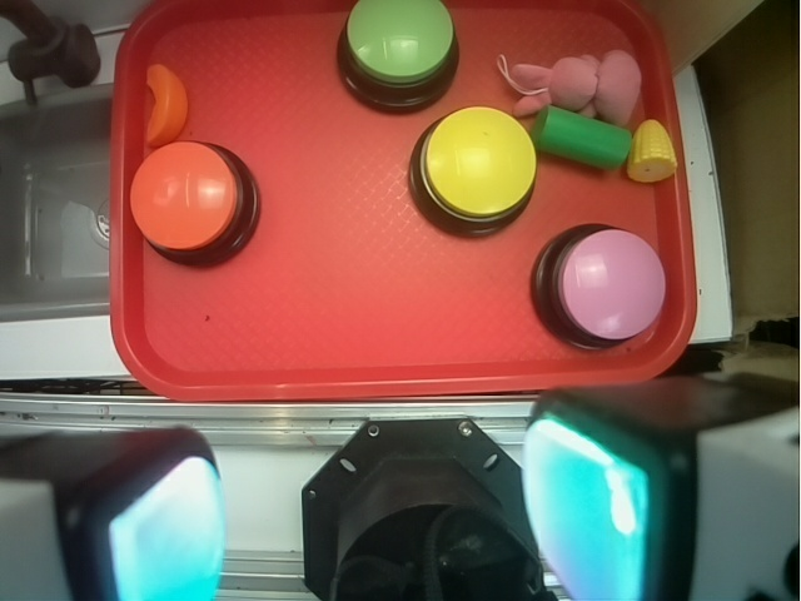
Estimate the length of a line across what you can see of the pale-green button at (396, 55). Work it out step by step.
Real size ≈ 8.1 cm
Endpoints: (339, 55), (457, 55)
Size in the image = 457 - 339 = 118 px
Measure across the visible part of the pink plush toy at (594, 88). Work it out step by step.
Real size ≈ 8.5 cm
Endpoints: (515, 88), (640, 88)
Size in the image = 640 - 515 = 125 px
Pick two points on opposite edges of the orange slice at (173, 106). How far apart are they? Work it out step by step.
Real size ≈ 2.4 cm
Endpoints: (153, 106), (188, 107)
Size in the image = √((188 - 153)² + (107 - 106)²) = 35 px
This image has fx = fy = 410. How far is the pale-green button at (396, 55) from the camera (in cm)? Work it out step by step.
Distance = focal length · real size / size in the image = 410 · 8.1 / 118 = 28.1 cm
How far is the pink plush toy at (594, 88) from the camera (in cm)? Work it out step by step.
Distance = focal length · real size / size in the image = 410 · 8.5 / 125 = 27.9 cm
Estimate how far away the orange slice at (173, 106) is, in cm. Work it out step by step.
Distance = focal length · real size / size in the image = 410 · 2.4 / 35 = 28.1 cm
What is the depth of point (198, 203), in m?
0.259
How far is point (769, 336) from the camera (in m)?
0.284
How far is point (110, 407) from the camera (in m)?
0.295
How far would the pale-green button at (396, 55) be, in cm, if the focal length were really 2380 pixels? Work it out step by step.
Distance = focal length · real size / size in the image = 2380 · 8.1 / 118 = 163.4 cm
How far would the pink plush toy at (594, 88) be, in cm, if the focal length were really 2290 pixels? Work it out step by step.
Distance = focal length · real size / size in the image = 2290 · 8.5 / 125 = 155.7 cm
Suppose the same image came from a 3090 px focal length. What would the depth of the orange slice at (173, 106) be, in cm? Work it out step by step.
Distance = focal length · real size / size in the image = 3090 · 2.4 / 35 = 211.9 cm
